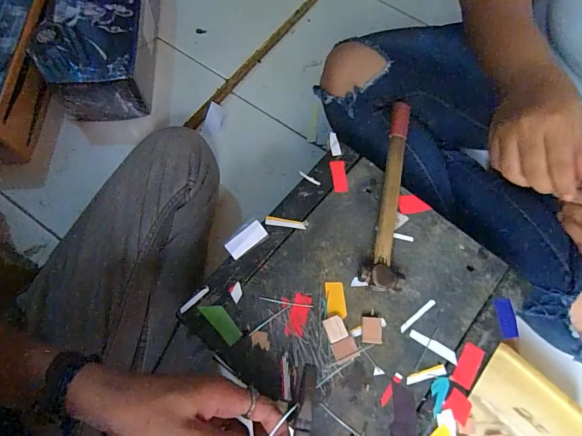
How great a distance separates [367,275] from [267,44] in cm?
56.8

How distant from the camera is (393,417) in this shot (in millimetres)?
360

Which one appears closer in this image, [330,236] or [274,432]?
[274,432]

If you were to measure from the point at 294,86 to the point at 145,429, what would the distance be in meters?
0.630

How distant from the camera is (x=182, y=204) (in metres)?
0.505

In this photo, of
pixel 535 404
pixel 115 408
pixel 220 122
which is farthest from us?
pixel 220 122

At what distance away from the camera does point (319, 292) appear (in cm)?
39.6

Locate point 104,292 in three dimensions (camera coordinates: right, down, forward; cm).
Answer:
(-22.8, 9.2, 45.1)

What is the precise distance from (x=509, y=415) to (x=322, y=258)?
1.249 ft

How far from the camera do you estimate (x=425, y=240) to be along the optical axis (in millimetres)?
424

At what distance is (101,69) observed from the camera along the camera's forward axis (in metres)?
0.556

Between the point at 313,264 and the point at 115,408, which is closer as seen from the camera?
the point at 115,408

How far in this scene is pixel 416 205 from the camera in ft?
1.432

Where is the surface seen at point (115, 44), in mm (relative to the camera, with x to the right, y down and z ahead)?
(-275, -271, 569)

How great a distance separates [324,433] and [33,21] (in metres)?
0.704

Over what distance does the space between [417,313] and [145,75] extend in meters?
0.589

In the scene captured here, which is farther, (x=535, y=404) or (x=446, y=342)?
(x=535, y=404)

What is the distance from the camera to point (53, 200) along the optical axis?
59.0cm

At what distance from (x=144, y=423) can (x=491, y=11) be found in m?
0.602

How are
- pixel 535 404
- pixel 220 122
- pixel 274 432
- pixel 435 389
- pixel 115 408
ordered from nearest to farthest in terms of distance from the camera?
pixel 115 408 < pixel 274 432 < pixel 435 389 < pixel 535 404 < pixel 220 122

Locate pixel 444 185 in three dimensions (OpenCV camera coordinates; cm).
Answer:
(22.1, -4.7, 54.3)

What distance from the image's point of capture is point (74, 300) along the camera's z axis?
0.436 metres

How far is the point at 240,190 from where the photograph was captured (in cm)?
65.8
